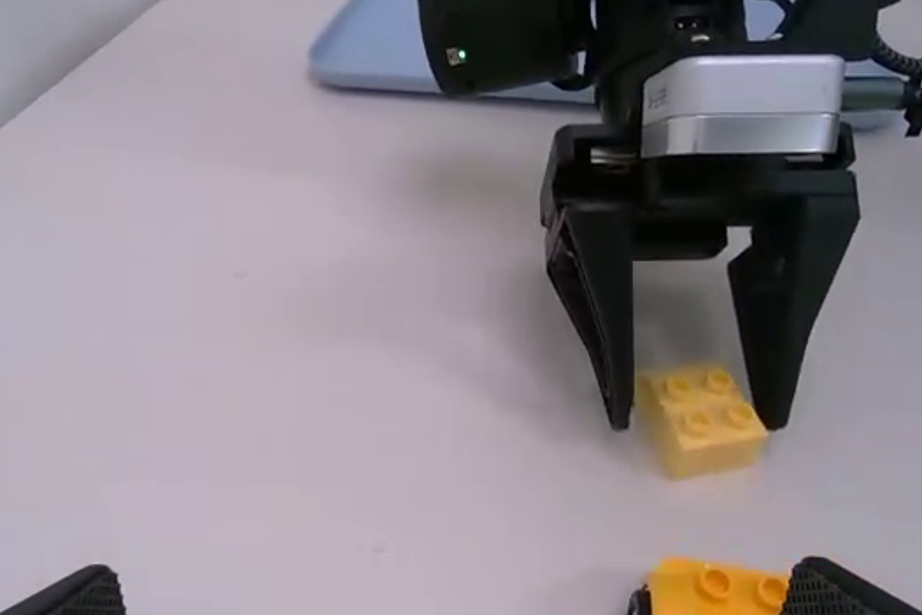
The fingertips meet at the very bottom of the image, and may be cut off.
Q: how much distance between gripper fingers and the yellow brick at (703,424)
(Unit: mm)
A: 167 mm
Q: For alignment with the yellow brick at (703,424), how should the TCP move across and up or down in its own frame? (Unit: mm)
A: right 87 mm; down 55 mm
